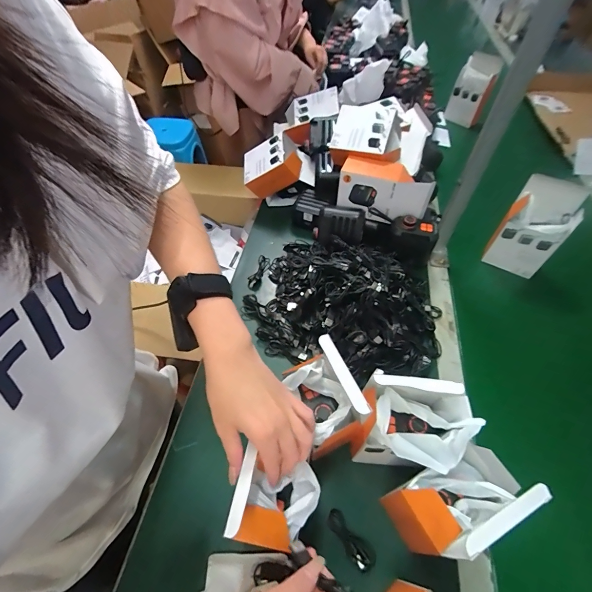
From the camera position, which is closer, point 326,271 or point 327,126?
point 326,271

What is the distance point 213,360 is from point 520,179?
1.267 metres

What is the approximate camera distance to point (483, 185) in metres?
1.279

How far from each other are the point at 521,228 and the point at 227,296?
592 millimetres

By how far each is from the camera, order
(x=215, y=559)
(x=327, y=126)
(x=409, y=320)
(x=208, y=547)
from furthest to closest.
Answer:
(x=327, y=126) → (x=409, y=320) → (x=208, y=547) → (x=215, y=559)

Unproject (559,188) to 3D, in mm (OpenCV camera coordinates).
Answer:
(480, -196, 587)

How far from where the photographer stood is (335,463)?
45.2cm

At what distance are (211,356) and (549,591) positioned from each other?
0.560 meters

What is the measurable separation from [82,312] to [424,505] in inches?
13.82

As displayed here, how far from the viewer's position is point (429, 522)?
1.027 ft

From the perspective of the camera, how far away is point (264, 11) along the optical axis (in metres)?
0.813

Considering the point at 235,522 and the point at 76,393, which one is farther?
the point at 235,522

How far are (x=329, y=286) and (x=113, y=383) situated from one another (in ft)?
1.217

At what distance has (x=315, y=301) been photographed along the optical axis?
0.563 meters

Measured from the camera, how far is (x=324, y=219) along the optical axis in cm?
66.4

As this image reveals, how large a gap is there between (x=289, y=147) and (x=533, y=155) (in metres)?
0.879

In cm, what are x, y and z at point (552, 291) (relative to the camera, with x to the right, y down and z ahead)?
(51.3, -0.9, 64.4)

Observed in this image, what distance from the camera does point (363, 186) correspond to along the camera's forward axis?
0.630 m

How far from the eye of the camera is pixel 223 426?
0.290m

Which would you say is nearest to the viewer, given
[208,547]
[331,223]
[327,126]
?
[208,547]

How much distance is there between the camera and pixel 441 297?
0.635 meters

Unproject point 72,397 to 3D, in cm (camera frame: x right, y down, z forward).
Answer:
(-16.1, 7.3, 23.3)

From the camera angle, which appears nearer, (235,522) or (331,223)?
(235,522)
